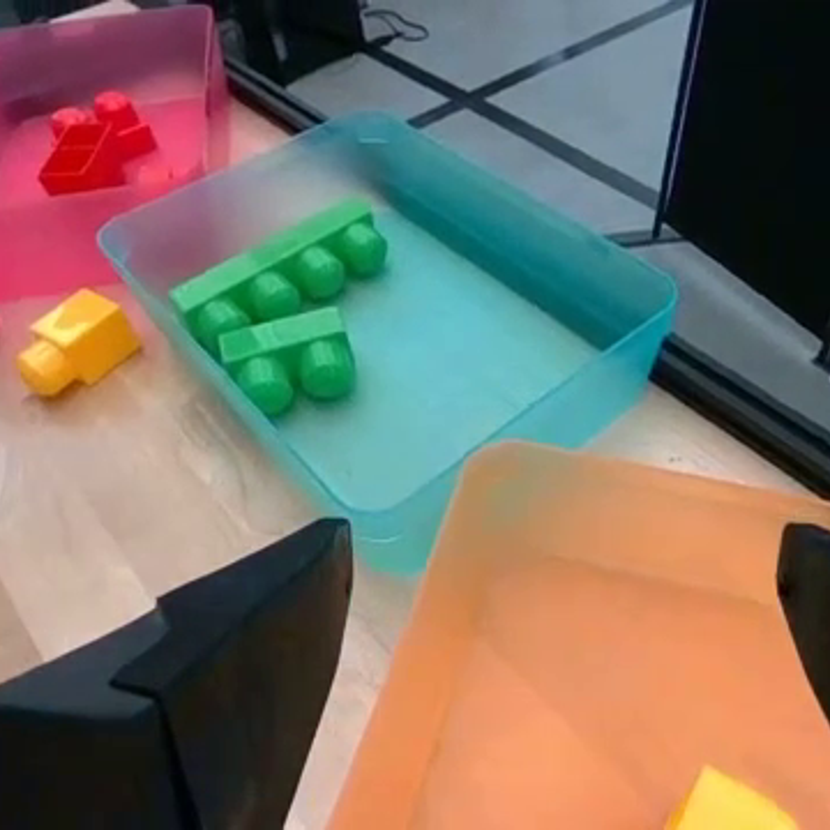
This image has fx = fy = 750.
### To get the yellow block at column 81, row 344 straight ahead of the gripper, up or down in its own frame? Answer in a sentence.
Go down.

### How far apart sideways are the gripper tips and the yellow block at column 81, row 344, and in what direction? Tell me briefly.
Should be 0.236 metres left.

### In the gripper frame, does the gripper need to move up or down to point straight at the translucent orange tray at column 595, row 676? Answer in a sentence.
You'd move down.

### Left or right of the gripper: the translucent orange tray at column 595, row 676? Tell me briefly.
Right, no doubt.

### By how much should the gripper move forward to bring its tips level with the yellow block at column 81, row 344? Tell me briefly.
0.287 metres or so.

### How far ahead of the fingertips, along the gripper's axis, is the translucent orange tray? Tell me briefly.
Approximately 0.145 metres.

